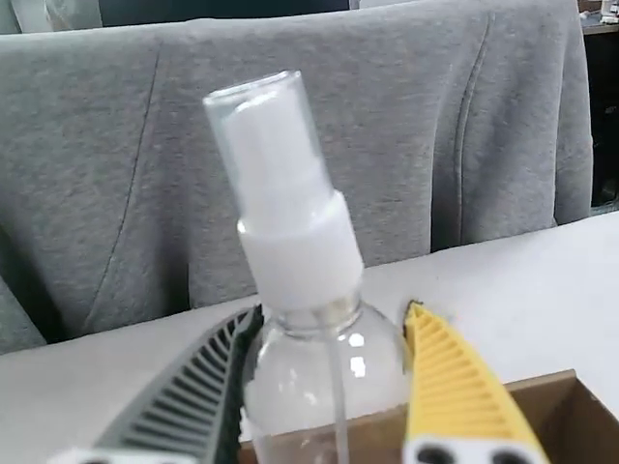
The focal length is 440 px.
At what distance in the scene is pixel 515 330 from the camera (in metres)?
0.313

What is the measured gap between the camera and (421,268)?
384 mm

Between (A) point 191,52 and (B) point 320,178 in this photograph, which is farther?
(A) point 191,52

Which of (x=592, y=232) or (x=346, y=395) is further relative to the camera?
(x=592, y=232)

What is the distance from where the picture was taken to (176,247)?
1.126 feet

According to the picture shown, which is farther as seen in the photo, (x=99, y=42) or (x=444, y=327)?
(x=99, y=42)

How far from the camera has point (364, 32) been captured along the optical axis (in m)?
0.286

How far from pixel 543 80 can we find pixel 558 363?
0.708 ft

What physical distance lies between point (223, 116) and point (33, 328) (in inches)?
13.43

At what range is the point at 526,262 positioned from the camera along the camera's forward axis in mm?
379

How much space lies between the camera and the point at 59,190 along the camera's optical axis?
0.295m

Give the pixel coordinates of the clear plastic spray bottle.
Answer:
(300, 281)

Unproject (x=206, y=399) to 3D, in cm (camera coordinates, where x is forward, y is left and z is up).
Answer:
(8.9, 2.1, -3.4)

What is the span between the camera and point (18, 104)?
0.262m

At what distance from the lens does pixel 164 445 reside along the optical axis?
0.258 feet

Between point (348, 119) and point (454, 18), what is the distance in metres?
0.099

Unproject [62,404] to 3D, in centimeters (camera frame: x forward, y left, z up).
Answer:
(28.0, 15.9, -10.9)

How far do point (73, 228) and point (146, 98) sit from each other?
0.366ft
